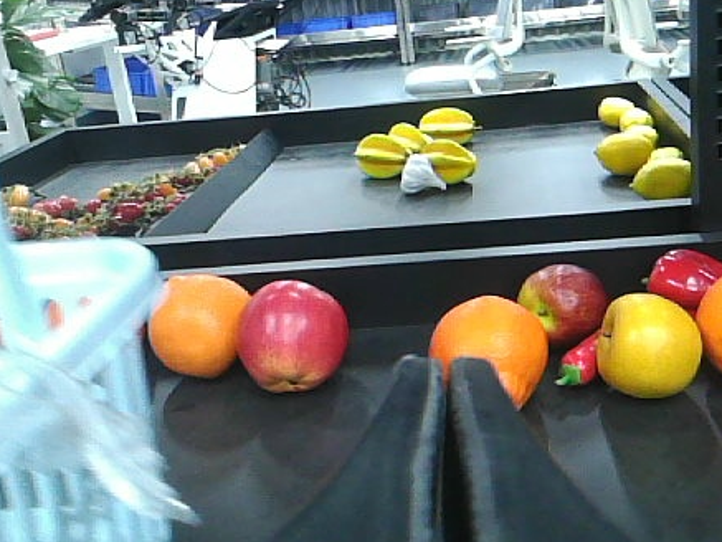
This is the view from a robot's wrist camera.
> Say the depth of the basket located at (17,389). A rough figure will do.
0.31 m
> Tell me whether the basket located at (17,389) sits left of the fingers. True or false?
True
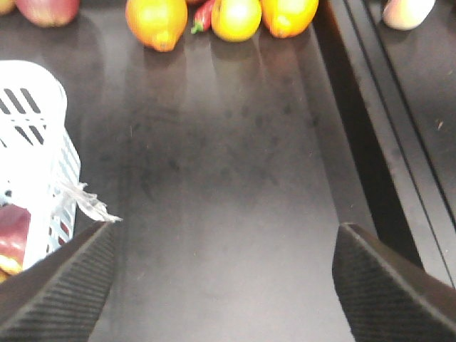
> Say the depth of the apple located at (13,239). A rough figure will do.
0.35 m
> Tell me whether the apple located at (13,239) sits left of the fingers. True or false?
True
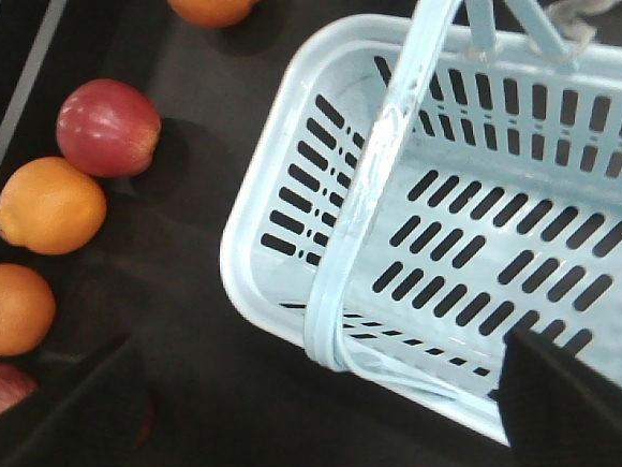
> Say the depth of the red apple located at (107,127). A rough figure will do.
0.48 m
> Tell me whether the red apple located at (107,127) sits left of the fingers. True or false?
True
